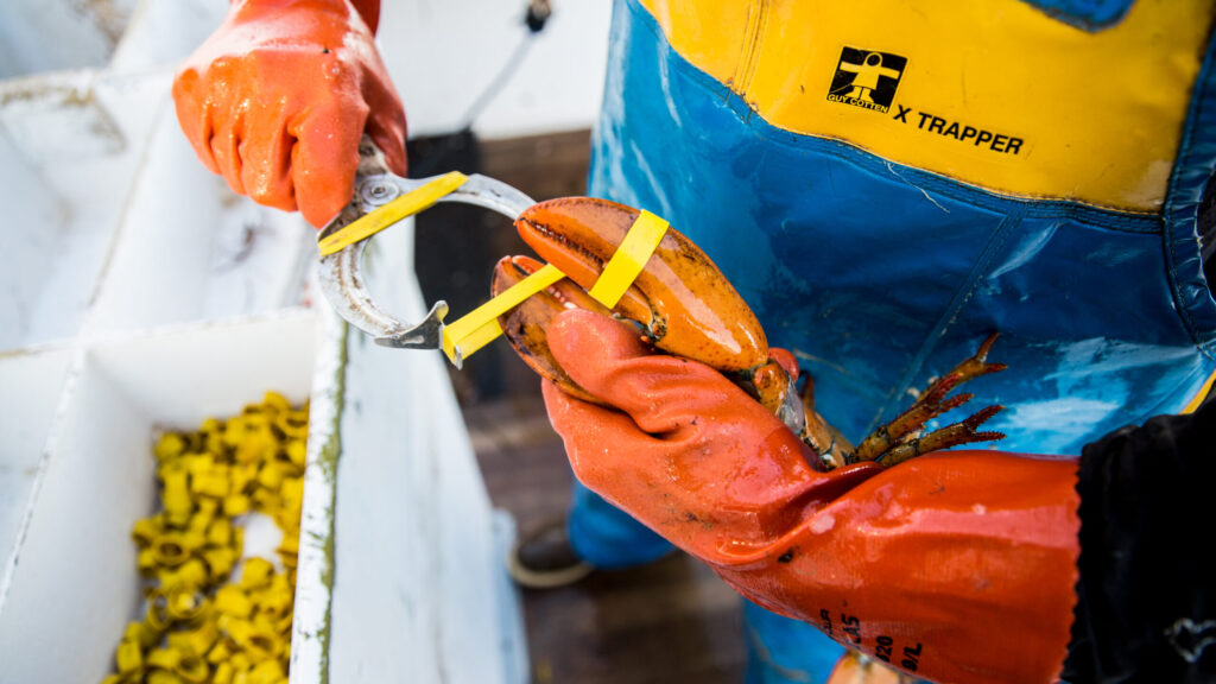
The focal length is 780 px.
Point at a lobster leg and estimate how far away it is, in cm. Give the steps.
Pixel: (932, 410)
Endpoints: (849, 461), (1005, 365)
Apparent size = sqrt((1005 - 849)^2 + (461 - 365)^2) = 183 px
True size: about 8.8 cm
Depth = focal length * true size / apparent size = 780 * 8.8 / 183 = 37.5 cm
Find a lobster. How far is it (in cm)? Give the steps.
Pixel: (707, 329)
Endpoints: (502, 259), (999, 438)
Apparent size = sqrt((999 - 502)^2 + (438 - 259)^2) = 528 px
True size: about 22.8 cm
Depth = focal length * true size / apparent size = 780 * 22.8 / 528 = 33.7 cm
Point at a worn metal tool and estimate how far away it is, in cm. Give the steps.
Pixel: (373, 221)
Endpoints: (344, 318), (447, 175)
Apparent size = sqrt((447 - 344)^2 + (318 - 175)^2) = 176 px
True size: about 9.0 cm
Depth = focal length * true size / apparent size = 780 * 9.0 / 176 = 39.9 cm
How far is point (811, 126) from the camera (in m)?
0.364
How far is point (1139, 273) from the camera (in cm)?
35.1
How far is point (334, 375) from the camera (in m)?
0.463
